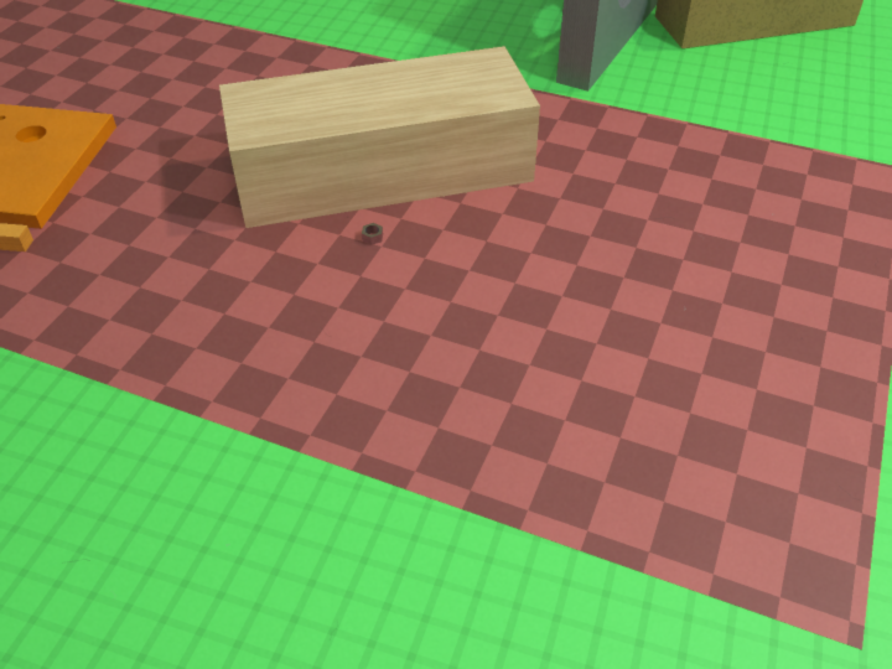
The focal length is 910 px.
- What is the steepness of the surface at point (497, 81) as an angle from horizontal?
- 0°.
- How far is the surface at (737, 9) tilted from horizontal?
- 90°.
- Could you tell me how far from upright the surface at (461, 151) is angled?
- 0°.
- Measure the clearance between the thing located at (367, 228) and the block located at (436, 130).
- 1.8 cm.
